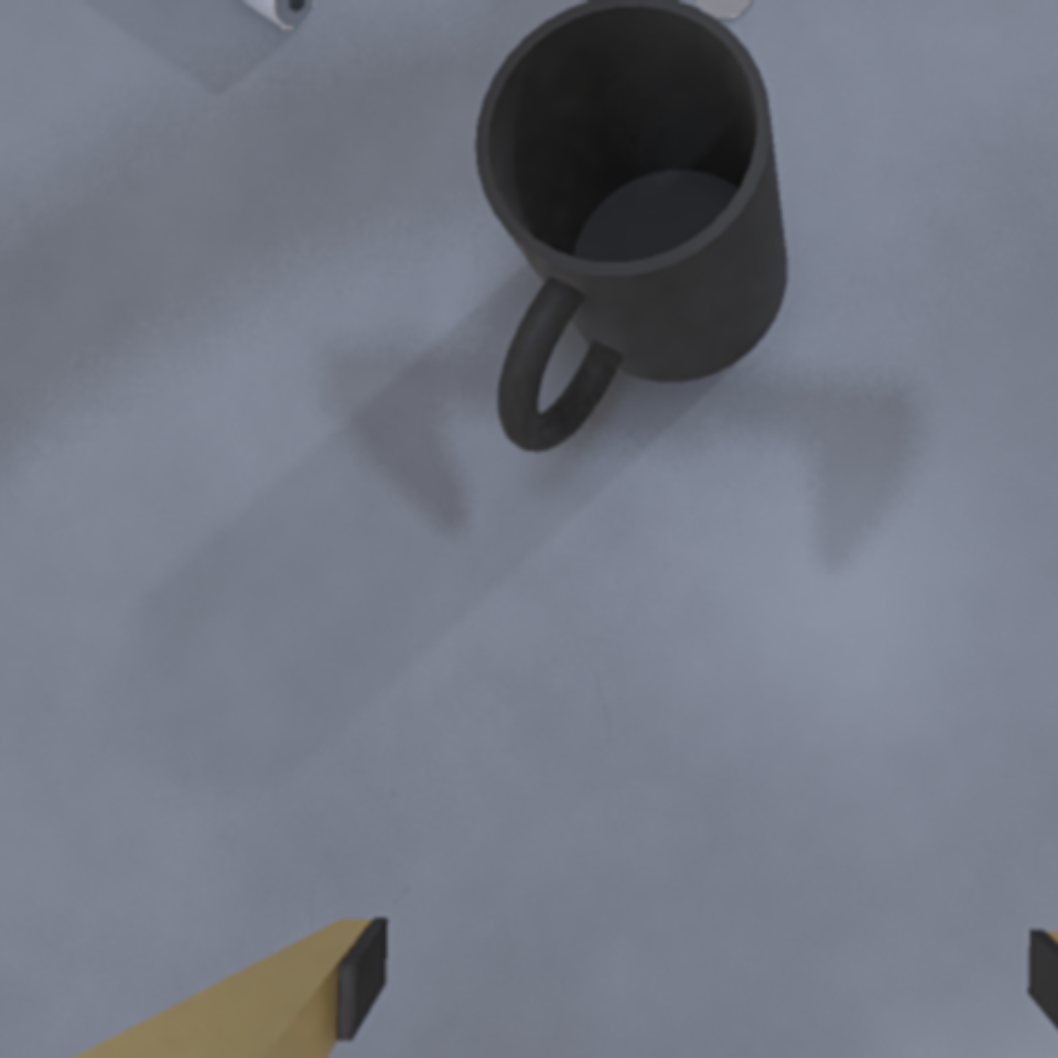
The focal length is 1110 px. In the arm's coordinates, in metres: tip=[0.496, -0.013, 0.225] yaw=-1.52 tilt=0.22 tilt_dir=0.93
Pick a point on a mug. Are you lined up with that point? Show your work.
Mug: at (629, 181)
Where the gripper would land: (771, 831)
Error right in the picture ≈ -0.044 m
Error up in the picture ≈ 0.185 m
Picture right, in the arm's axes = (cos(yaw), sin(yaw)) = (cos(-1.52), sin(-1.52)) = (0.051, -0.999)
Picture up, in the arm's axes = (-sin(yaw), cos(yaw)) = (0.999, 0.051)
Move = error right · picture right + error up · picture up = -0.044 · (0.051, -0.999) + 0.185 · (0.999, 0.051) = (0.183, 0.053) m
Goal = tip + move = (0.496, -0.013) + (0.183, 0.053) = (0.679, 0.040) m
Distance to move = √(0.183² + 0.053²) = 0.191 m
Lined up (within 0.02 m)? 0.191 ≥ 0.02, so no
